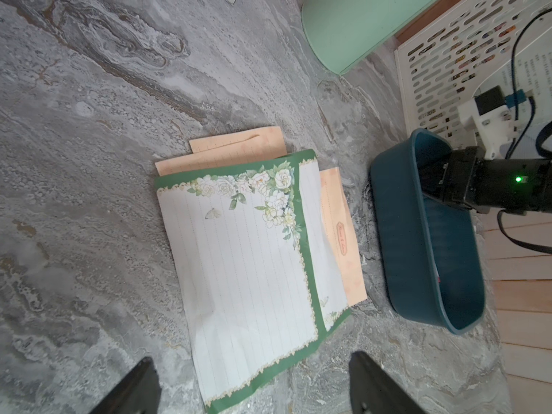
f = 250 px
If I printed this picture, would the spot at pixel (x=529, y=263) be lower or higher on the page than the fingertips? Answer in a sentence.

The spot at pixel (x=529, y=263) is higher in the picture.

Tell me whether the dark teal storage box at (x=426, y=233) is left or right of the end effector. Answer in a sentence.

To reach the dark teal storage box at (x=426, y=233), the hand has to go right.

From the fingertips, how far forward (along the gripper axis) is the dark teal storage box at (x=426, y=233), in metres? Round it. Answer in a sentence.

Only counting the approach direction, the dark teal storage box at (x=426, y=233) is forward of the fingertip plane by 0.18m.

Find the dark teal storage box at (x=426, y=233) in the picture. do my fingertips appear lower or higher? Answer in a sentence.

The fingertips are lower in the picture.

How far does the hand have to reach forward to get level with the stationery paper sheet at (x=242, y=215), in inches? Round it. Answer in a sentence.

The axial distance from the jaws to the stationery paper sheet at (x=242, y=215) is 5in.

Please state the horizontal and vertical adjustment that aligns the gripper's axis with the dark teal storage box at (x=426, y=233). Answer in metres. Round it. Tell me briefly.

Shift 0.20m to the right and 0.05m down.

